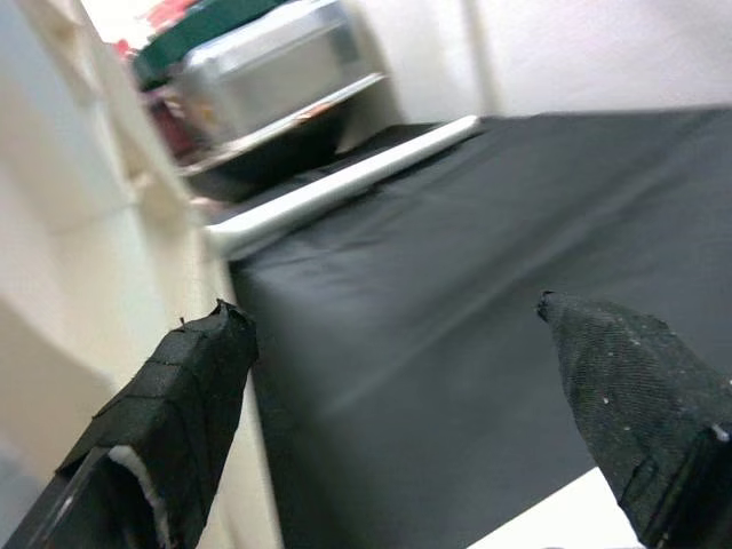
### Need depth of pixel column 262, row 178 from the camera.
The depth is 80.7 centimetres.

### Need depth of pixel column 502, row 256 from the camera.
The depth is 35.2 centimetres.

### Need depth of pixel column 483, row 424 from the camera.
The depth is 22.4 centimetres.

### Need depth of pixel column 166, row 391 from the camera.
The depth is 6.7 centimetres.

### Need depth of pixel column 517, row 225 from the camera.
The depth is 38.3 centimetres.

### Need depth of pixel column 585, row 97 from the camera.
The depth is 55.3 centimetres.

